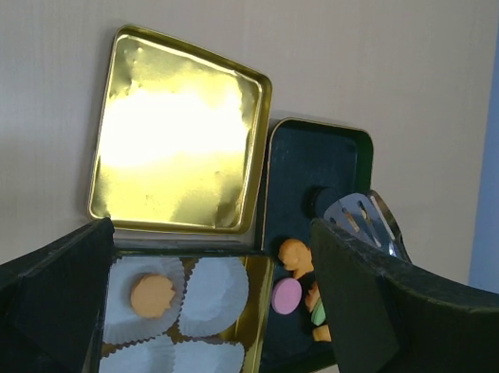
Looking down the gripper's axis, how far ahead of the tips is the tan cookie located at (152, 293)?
54 mm
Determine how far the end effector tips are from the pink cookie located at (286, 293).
327 mm
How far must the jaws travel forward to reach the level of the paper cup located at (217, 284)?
80 mm
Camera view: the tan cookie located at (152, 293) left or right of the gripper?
Left
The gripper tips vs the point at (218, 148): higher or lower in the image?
Lower
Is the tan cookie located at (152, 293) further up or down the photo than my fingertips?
Down
